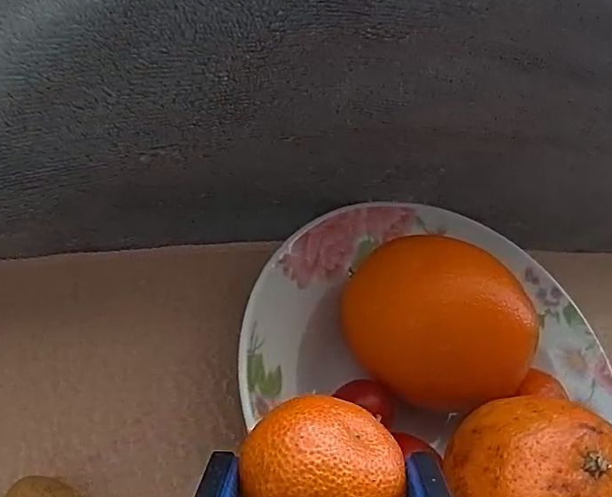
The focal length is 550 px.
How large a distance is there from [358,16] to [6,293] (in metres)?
0.154

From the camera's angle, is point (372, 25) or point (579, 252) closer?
point (372, 25)

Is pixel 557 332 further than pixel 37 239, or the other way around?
pixel 557 332

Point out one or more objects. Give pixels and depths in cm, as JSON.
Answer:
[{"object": "mandarin", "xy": [323, 476], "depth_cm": 9.6}]

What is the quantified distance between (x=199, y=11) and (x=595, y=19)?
5.11 inches

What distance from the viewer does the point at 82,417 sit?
168 mm

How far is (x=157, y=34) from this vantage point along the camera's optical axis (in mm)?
120

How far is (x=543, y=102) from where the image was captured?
0.189 m

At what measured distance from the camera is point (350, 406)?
0.111m

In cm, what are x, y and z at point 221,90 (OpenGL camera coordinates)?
(-2.2, 4.2, -14.0)

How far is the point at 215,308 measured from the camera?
8.24 inches

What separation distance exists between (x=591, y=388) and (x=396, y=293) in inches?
4.71

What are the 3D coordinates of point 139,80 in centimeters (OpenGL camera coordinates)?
(-4.1, 4.3, -12.8)

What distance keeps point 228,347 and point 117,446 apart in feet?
0.187

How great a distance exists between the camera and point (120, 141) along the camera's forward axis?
140 mm

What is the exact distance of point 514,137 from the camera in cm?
20.4

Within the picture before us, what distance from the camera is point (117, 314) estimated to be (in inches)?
7.64

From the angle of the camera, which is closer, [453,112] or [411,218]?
[453,112]
